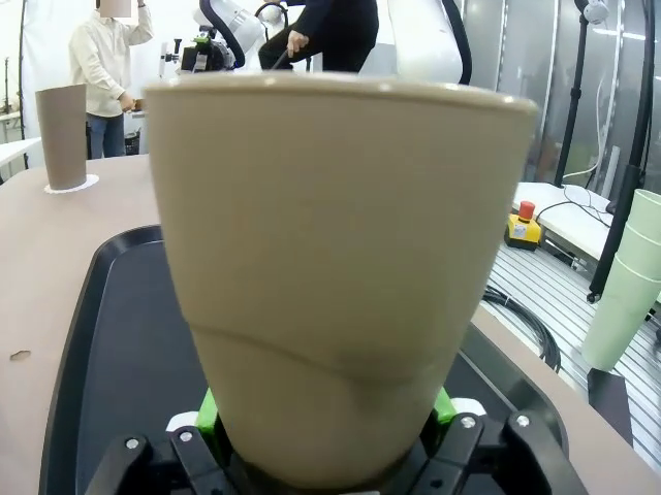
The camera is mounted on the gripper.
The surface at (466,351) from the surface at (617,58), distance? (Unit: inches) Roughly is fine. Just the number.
111
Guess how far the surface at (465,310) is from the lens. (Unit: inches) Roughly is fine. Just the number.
3
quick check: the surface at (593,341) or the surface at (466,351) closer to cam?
surface at (466,351)
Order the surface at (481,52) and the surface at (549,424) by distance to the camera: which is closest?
surface at (549,424)
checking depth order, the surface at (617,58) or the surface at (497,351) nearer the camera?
surface at (497,351)
